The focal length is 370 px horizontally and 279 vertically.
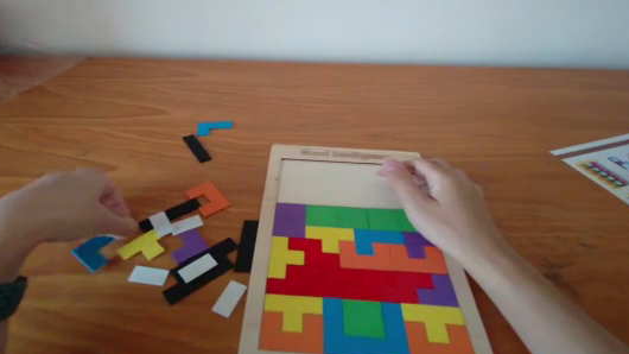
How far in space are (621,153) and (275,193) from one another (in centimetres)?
45.0

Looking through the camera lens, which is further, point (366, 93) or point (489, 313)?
point (366, 93)

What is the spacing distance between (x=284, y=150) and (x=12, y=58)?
24.02 inches

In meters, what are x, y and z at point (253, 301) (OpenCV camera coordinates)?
(-0.050, 0.125, 0.329)

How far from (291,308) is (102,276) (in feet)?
0.532

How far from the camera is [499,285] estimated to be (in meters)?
0.320

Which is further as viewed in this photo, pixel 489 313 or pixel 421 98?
pixel 421 98

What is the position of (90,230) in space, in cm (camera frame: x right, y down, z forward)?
(-17.1, 5.3, 28.7)

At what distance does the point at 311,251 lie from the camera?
36.4 centimetres

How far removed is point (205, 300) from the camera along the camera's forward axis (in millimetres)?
327

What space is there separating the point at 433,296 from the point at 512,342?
0.059 metres

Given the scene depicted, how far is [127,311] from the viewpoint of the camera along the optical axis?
12.44 inches

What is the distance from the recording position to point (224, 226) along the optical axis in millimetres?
374

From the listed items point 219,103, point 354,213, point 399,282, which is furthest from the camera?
point 219,103

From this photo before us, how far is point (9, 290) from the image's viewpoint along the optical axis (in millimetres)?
235

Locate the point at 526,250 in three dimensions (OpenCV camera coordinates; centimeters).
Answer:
(19.1, 8.3, 39.2)

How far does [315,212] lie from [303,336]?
0.427 ft

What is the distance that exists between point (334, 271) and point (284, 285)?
1.77 inches

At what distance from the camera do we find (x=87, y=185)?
11.63 inches

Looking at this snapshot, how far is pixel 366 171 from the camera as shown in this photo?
0.430 metres

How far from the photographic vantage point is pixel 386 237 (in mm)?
382

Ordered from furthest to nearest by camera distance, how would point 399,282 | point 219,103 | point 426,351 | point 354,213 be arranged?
point 219,103, point 354,213, point 399,282, point 426,351
